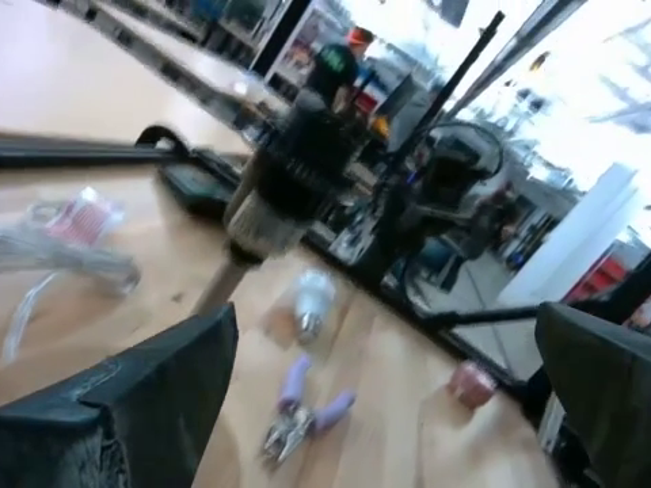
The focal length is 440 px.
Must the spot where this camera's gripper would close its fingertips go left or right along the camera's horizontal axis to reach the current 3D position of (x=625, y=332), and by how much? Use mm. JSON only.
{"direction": "right", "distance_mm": 41}

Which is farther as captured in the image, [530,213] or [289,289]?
[530,213]

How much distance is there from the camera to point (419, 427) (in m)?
0.492

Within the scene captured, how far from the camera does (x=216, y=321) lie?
0.312 feet

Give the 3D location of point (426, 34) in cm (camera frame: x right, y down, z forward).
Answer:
(98.0, -202.7, 419.6)

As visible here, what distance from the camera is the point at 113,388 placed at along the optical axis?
0.219 feet

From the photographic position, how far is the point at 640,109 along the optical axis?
12.347 feet

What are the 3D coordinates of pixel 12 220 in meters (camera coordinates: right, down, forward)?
(-0.269, -0.020, 0.394)

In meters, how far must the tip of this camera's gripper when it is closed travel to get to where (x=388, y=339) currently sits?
0.566

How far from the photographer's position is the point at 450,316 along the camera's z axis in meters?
0.775

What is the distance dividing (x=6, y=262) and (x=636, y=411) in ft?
1.170

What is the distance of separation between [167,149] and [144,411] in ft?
2.412

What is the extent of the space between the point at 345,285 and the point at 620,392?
666mm

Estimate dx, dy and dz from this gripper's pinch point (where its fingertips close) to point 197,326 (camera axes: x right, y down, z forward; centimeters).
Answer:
(-4.3, -0.3, -1.6)

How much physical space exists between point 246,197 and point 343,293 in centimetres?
53.5

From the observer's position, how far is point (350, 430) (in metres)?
0.417

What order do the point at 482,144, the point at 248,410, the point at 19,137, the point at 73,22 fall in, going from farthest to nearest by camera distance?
the point at 73,22 → the point at 482,144 → the point at 19,137 → the point at 248,410

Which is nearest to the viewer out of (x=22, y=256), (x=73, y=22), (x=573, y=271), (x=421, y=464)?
(x=22, y=256)

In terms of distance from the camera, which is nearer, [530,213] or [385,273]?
[385,273]

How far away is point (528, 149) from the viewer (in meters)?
4.288

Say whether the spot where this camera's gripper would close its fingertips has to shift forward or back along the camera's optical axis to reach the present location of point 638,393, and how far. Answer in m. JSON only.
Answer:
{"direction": "back", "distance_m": 0.039}

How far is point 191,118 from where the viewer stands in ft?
3.912

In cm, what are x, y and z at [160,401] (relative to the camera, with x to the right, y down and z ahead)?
(-2.7, 2.6, 7.4)

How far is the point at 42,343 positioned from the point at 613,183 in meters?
4.346

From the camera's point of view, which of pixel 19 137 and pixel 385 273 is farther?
pixel 385 273

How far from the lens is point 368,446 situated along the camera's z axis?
0.410m

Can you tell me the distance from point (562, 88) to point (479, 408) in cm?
439.3
